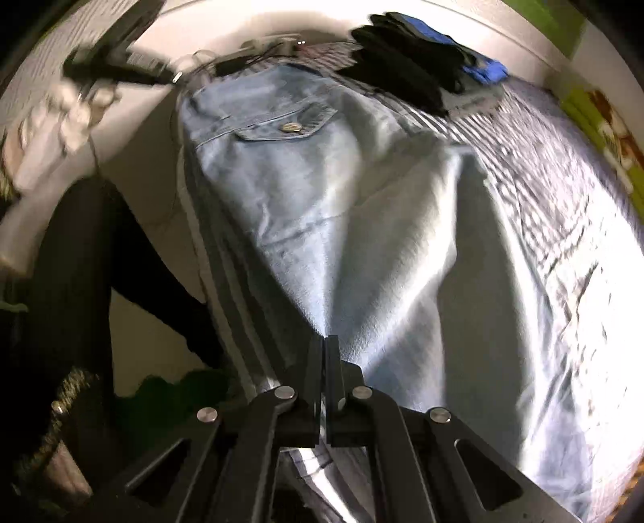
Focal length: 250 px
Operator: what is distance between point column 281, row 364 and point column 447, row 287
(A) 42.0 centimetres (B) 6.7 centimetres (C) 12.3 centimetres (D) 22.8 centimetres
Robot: (C) 12.3 centimetres
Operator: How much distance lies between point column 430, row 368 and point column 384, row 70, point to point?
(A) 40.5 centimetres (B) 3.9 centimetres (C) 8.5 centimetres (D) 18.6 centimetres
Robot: (A) 40.5 centimetres
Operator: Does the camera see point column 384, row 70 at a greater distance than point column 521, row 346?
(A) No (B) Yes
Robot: (B) Yes
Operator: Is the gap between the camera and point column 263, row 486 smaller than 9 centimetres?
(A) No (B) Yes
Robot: (B) Yes
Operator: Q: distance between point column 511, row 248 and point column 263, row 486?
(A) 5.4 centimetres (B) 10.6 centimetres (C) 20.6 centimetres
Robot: (C) 20.6 centimetres
